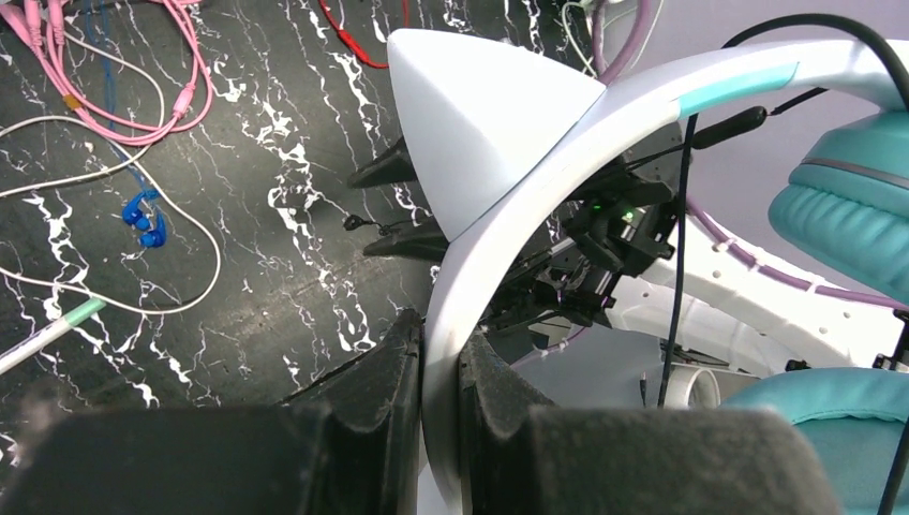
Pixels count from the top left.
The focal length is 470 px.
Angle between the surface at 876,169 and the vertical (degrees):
11°
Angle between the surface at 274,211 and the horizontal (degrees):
0°
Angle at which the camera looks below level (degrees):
58°
